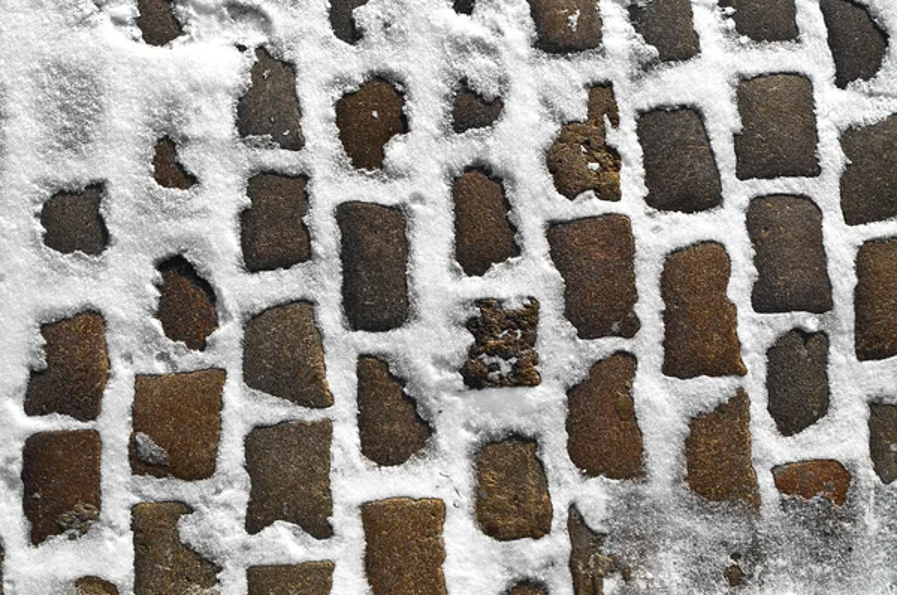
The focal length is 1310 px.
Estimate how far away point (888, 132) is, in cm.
152.5
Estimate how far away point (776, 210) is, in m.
1.516
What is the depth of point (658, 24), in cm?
153.0
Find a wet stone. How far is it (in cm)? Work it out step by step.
Position in the image: (700, 314)
Edge pixels: (694, 245), (704, 374)
Span in pixels = sqrt((704 - 694)^2 + (374 - 245)^2) = 129 px
Actual span: about 14.8 cm
Distance from the camera = focal length * actual span / span in pixels = 1310 * 14.8 / 129 = 150.3 cm
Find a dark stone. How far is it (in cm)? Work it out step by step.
Position in the image: (373, 266)
Edge pixels: (368, 204), (378, 331)
Span in pixels = sqrt((378 - 368)^2 + (331 - 204)^2) = 127 px
Actual span: about 14.7 cm
Distance from the camera = focal length * actual span / span in pixels = 1310 * 14.7 / 127 = 151.6 cm
